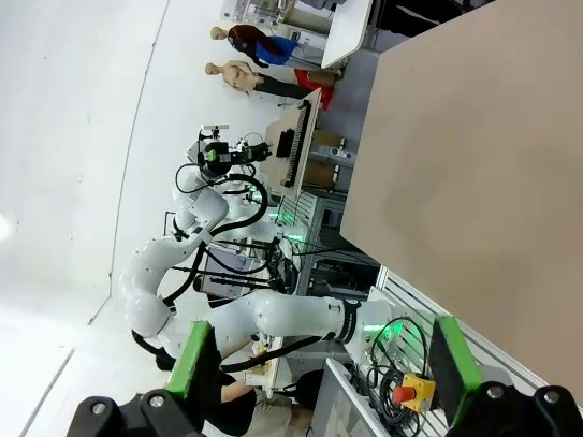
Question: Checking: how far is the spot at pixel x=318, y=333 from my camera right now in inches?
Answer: 39.5

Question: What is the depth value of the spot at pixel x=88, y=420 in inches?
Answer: 3.3

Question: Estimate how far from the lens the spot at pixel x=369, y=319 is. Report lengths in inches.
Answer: 40.4

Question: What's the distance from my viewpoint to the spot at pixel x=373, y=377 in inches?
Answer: 41.5

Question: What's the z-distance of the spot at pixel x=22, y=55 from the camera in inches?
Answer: 173.9

